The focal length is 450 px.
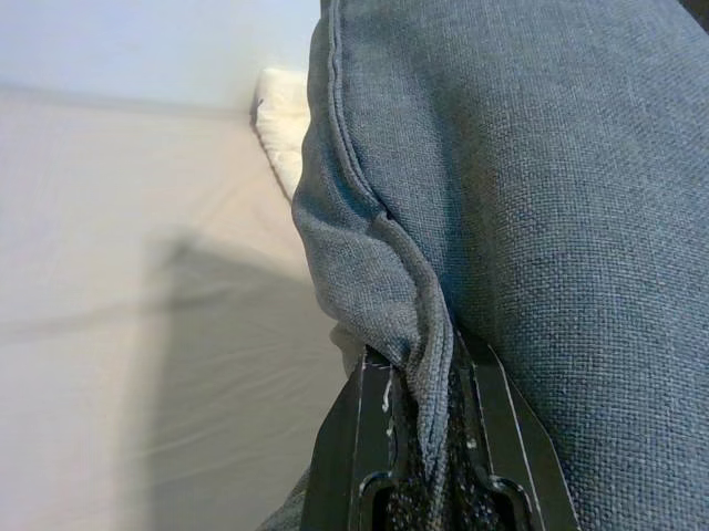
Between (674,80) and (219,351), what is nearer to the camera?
(674,80)

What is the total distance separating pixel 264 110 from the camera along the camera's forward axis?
785mm

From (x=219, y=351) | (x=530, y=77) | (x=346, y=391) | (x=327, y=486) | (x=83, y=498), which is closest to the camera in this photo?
(x=327, y=486)

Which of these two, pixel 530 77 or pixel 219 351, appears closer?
pixel 530 77

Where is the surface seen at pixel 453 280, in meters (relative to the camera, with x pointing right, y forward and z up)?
(0.021, 0.101, -0.003)

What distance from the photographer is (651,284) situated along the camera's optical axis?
84 millimetres

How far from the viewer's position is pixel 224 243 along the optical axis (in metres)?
0.553

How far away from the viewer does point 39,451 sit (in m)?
0.320

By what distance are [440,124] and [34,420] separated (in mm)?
374

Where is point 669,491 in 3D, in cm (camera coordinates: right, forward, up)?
(4.9, 7.0, -3.5)

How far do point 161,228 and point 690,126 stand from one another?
534 millimetres

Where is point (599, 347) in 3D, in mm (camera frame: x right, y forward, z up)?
(42, 79, -14)

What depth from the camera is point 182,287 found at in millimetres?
481

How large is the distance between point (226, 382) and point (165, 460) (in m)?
0.085

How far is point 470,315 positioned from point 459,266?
12mm

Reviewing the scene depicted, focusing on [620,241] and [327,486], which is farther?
[620,241]

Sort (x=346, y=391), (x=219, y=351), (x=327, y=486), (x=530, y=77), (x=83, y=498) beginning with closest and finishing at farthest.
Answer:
1. (x=327, y=486)
2. (x=346, y=391)
3. (x=530, y=77)
4. (x=83, y=498)
5. (x=219, y=351)

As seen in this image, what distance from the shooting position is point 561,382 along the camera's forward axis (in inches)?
3.07

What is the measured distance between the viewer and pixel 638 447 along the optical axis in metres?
0.072

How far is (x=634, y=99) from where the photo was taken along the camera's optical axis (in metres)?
0.109

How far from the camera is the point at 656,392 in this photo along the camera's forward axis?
7.6 cm

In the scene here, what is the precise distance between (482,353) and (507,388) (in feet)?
0.034

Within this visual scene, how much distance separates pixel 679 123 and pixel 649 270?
0.155 feet
